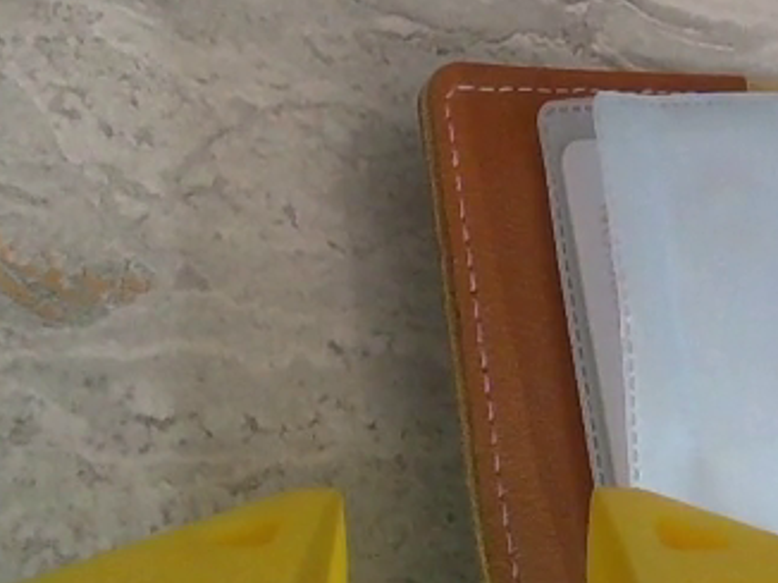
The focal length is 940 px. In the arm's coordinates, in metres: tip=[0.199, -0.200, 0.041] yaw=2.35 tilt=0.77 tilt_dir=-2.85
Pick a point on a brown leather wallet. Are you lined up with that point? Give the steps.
Brown leather wallet: at (519, 395)
Going straight down, the gripper lands at: (371, 508)
Error right in the picture ~ 0.011 m
Error up in the picture ~ 0.014 m
Picture right, in the arm's axes = (cos(yaw), sin(yaw)) = (cos(2.35), sin(2.35)) = (-0.703, 0.711)
Picture up, in the arm's axes = (-sin(yaw), cos(yaw)) = (-0.711, -0.703)
Move = error right * picture right + error up * picture up = 0.011 * (-0.703, 0.711) + 0.014 * (-0.711, -0.703) = (-0.018, -0.002) m
New position = tip + move = (0.199, -0.200) + (-0.018, -0.002) = (0.181, -0.202) m
Distance to move = sqrt((-0.018)**2 + (-0.002)**2) = 0.018 m
Lined up (within 0.02 m)? 0.018 < 0.02, so yes
